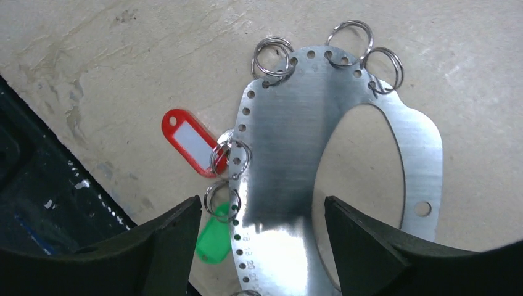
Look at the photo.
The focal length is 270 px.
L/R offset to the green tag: 3.2 centimeters left.
